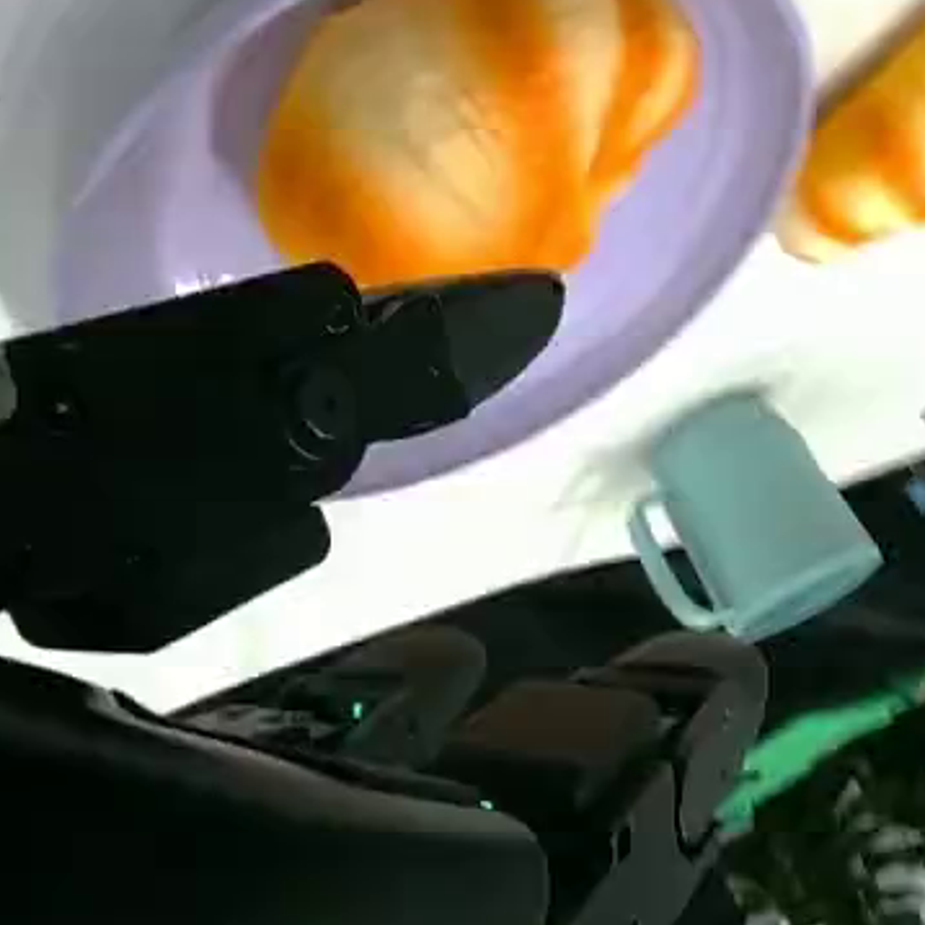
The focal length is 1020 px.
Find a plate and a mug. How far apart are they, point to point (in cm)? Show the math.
Plate: pixel (164, 220), depth: about 21.9 cm
Mug: pixel (779, 546), depth: about 45.0 cm
Difference in the image plane: about 19.1 cm
Depth difference = 45.0 - 21.9 = 23.1 cm
Total distance = sqrt(difference in the image plane^2 + depth difference^2) = sqrt(19.1^2 + 23.1^2) = 30.0 cm
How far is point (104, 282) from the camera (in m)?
0.220
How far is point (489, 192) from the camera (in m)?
0.206
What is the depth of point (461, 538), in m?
0.462
